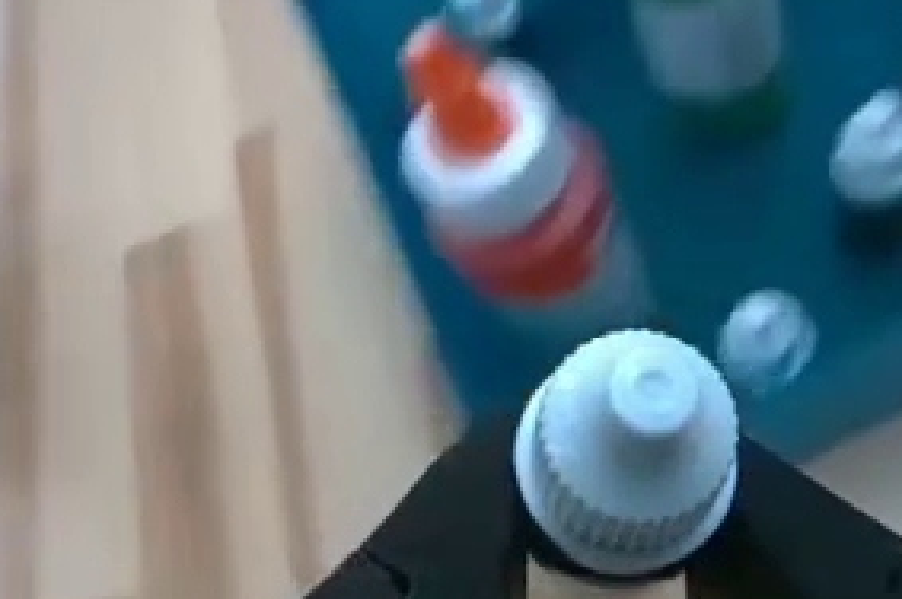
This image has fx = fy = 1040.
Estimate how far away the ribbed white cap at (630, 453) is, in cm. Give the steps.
Physical size ≈ 1.8 cm
Endpoints: (552, 375), (710, 533)
Size in pixels = √((710 - 552)² + (533 - 375)²) = 223 px
Distance from the camera = focal length · physical size / size in pixels = 1040 · 1.8 / 223 = 8.4 cm
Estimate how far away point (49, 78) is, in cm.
38.2
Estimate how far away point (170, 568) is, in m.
0.277
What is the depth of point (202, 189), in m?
0.330
